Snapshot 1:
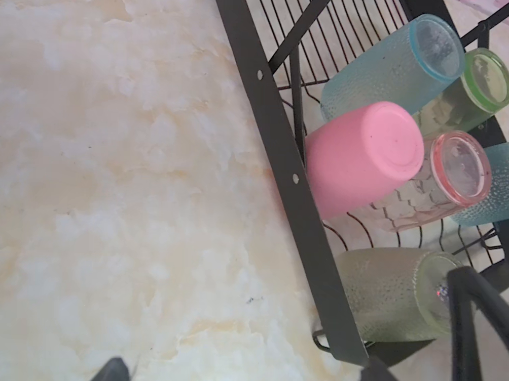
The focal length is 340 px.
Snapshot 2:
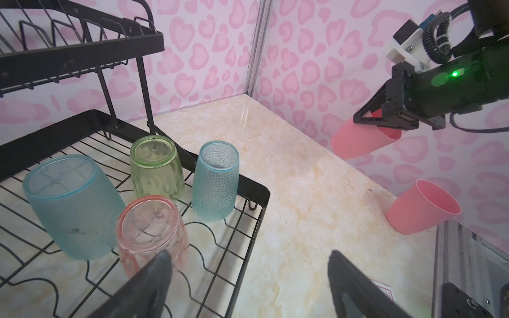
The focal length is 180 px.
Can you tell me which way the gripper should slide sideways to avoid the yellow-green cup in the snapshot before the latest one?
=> Left
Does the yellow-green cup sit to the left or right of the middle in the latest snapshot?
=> Left
